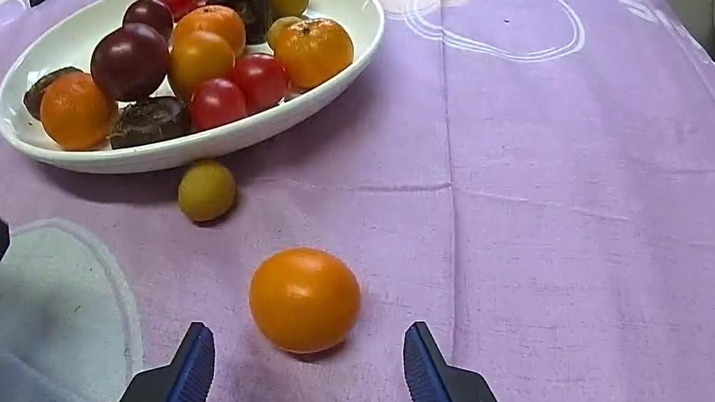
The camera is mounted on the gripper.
If a pan meant to centre the small yellow-green fruit near (206, 189) went the wrong way, which edge of the view would the small yellow-green fruit near (206, 189) drift toward, left or right?
left
Is a leftward sweep from the image centre the one that risks meeting the small yellow-green fruit near (206, 189)?
yes
